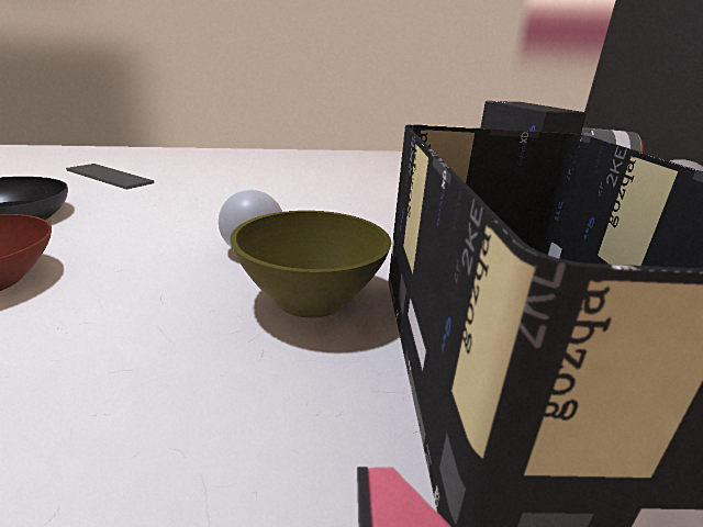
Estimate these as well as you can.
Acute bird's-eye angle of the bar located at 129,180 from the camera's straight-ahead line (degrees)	60°
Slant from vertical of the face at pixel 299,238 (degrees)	29°
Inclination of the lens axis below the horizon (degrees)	26°
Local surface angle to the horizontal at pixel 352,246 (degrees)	60°
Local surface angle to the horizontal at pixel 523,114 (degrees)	89°
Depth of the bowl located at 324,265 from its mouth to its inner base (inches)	1.4 in
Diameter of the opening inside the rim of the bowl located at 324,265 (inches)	3.0 in
